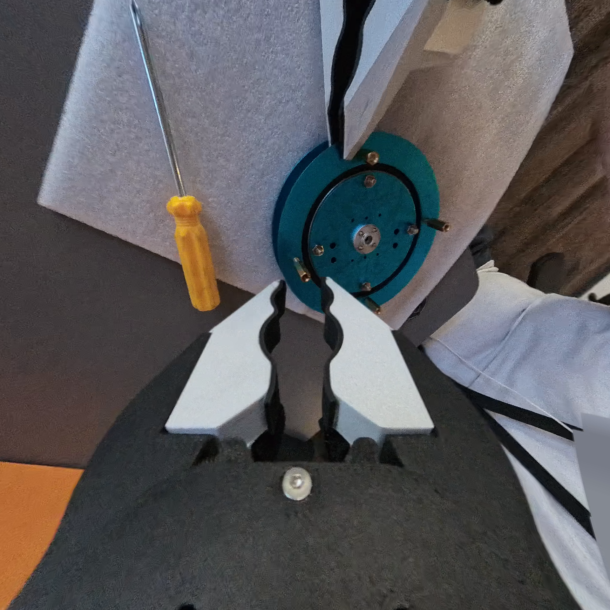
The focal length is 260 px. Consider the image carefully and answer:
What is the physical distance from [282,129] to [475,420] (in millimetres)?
164

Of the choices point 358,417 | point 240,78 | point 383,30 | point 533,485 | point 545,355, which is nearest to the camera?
point 358,417

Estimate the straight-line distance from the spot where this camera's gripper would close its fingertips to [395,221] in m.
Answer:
0.079

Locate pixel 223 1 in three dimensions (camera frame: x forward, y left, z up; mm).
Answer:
(115, 37, 136)

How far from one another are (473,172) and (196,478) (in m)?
0.262

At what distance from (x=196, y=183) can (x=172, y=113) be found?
1.26 inches

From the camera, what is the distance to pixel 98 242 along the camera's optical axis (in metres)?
0.146

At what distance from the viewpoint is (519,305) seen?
35.5cm

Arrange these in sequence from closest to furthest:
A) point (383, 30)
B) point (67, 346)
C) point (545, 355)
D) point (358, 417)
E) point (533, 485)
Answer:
point (358, 417), point (383, 30), point (67, 346), point (533, 485), point (545, 355)

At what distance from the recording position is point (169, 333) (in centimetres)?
18.9

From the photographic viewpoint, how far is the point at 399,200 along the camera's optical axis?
0.168 meters

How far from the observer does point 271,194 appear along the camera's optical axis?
0.162 m

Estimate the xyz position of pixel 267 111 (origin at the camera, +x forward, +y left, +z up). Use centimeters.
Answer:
(14.0, 2.0, 10.6)

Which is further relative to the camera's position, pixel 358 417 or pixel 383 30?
pixel 383 30

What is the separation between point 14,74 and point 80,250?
3.00 inches

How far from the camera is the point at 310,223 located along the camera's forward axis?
0.514 ft

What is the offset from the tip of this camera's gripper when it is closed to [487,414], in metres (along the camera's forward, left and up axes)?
(0.160, -0.224, -0.148)

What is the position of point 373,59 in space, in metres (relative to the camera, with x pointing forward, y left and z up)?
(0.105, -0.028, 0.101)

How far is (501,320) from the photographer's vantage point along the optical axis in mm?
348

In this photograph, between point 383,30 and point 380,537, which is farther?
point 383,30

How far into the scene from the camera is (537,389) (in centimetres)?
29.5

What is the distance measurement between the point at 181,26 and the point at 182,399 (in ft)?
0.518

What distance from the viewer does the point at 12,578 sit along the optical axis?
15.4cm

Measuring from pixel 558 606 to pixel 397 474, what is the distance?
0.027 metres

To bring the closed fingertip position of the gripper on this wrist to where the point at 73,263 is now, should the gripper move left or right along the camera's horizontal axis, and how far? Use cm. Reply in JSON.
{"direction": "left", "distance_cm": 13.2}

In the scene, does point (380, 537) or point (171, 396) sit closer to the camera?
point (380, 537)

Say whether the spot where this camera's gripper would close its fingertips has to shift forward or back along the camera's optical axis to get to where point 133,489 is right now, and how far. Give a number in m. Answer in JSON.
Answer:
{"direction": "back", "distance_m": 0.100}
